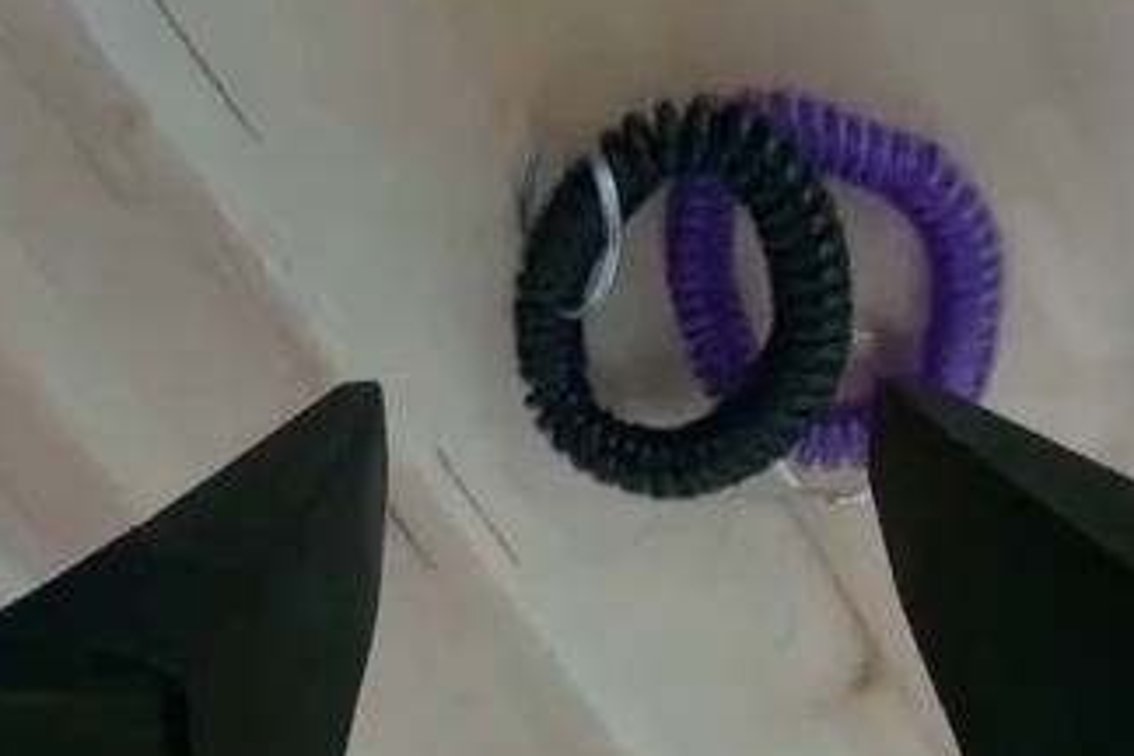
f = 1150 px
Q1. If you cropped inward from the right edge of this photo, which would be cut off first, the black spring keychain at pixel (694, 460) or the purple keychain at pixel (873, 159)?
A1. the purple keychain

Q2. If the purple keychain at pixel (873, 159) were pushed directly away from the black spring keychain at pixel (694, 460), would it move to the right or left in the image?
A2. right

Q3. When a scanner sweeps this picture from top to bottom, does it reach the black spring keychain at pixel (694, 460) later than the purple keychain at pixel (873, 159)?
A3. yes

